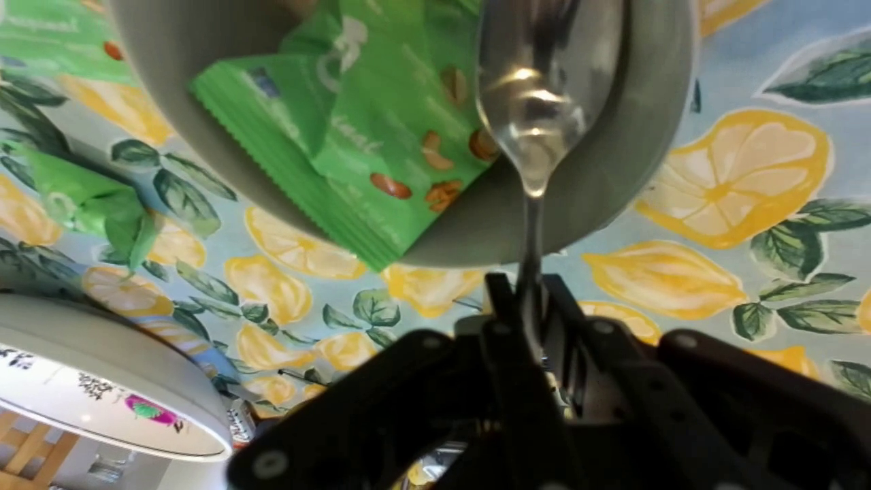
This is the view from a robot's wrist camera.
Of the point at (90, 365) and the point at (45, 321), the point at (90, 365) is higher.
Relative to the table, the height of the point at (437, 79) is 39 mm.
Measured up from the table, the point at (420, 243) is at 58 mm.
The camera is 170 mm above the table.
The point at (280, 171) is 63 mm above the table.
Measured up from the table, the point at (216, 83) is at 58 mm.
